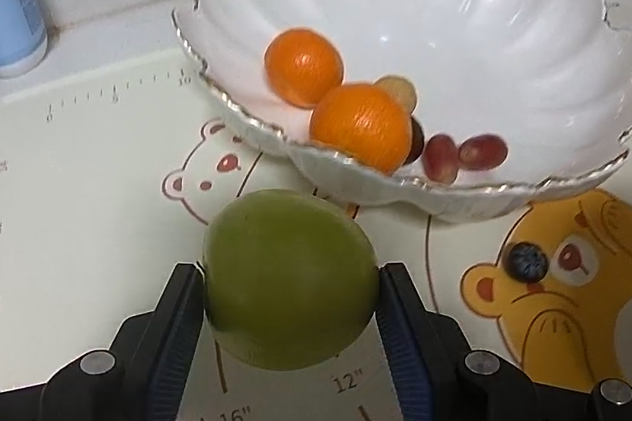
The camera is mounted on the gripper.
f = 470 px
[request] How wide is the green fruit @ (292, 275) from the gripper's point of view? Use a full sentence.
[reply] The breadth of the green fruit @ (292, 275) is about 4.0 centimetres.
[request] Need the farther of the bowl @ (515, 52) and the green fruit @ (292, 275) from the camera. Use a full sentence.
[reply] Between the bowl @ (515, 52) and the green fruit @ (292, 275), the object deeper in the scene is the bowl.
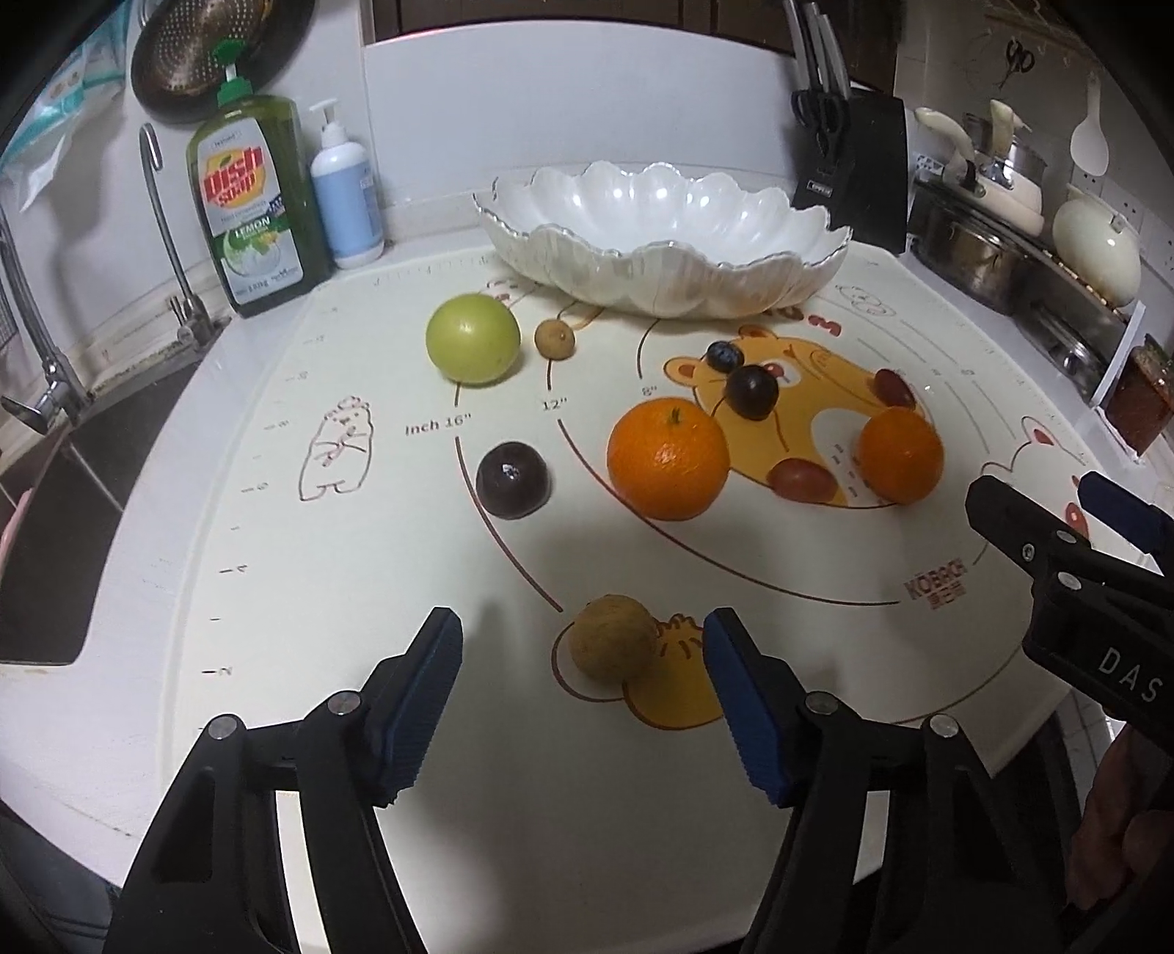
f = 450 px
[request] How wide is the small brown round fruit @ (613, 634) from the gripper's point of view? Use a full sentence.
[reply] The breadth of the small brown round fruit @ (613, 634) is about 2.7 centimetres.
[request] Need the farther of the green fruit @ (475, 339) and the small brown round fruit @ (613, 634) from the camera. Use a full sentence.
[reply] Between the green fruit @ (475, 339) and the small brown round fruit @ (613, 634), the object deeper in the scene is the green fruit.
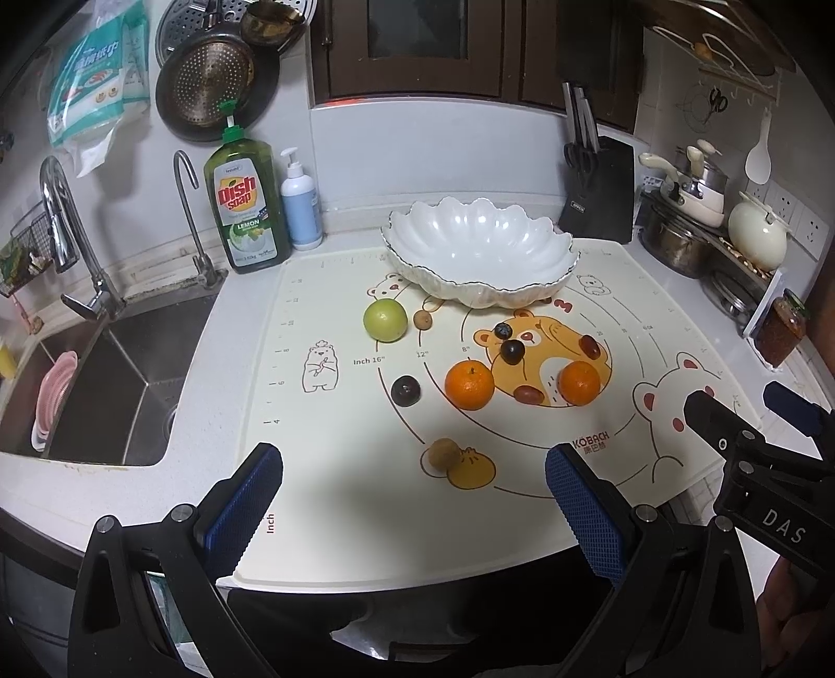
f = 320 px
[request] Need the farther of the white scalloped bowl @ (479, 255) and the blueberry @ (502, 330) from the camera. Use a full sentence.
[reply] Between the white scalloped bowl @ (479, 255) and the blueberry @ (502, 330), the object deeper in the scene is the white scalloped bowl.
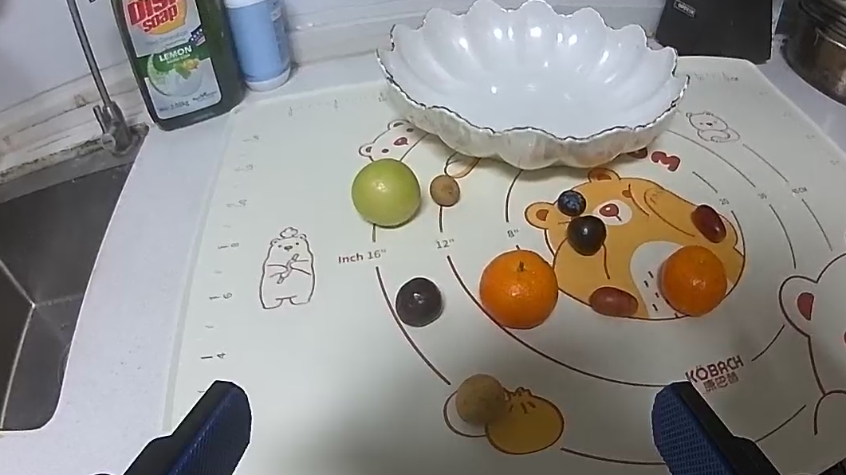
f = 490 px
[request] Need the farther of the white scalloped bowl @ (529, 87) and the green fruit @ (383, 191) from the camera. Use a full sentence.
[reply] Between the white scalloped bowl @ (529, 87) and the green fruit @ (383, 191), the object deeper in the scene is the white scalloped bowl.
